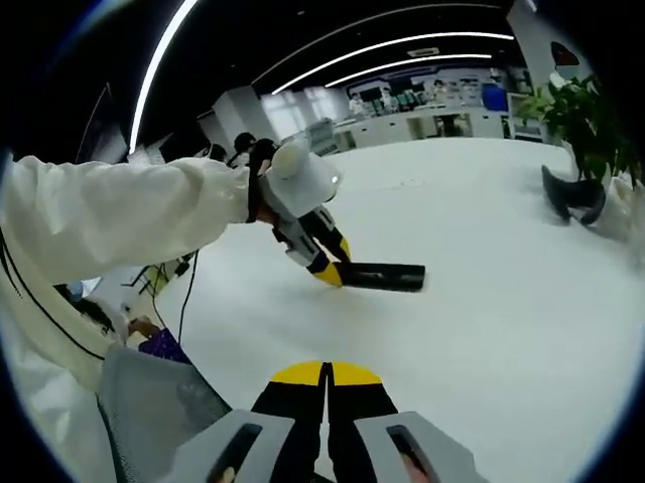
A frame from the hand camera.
* **the spot at (x=329, y=216) depth estimate:** 31.0 centimeters
* **nearest to cam (the spot at (x=171, y=204)|the spot at (x=338, y=142)):** The spot at (x=171, y=204)
* **the spot at (x=172, y=220) camera range:** 18.5 centimeters
* **the spot at (x=406, y=318) depth estimate:** 23.3 centimeters
* **estimated depth of the spot at (x=434, y=275):** 26.3 centimeters
